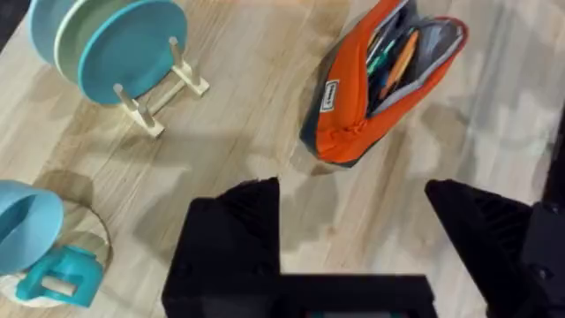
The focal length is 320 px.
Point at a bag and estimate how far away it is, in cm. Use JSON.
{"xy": [349, 97], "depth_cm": 32.3}
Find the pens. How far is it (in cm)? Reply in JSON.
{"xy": [384, 58], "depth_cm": 39.2}
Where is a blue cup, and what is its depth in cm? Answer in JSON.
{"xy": [32, 233], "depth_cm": 22.7}
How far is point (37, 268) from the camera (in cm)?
22.6
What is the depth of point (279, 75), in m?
0.394
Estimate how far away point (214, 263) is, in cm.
11.2
